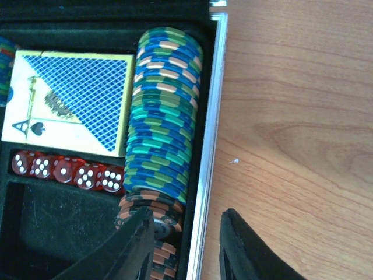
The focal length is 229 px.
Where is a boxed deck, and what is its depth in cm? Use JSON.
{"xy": [70, 102], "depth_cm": 14.8}
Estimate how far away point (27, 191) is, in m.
0.181
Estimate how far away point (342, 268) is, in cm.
13.3
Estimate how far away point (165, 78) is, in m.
0.121
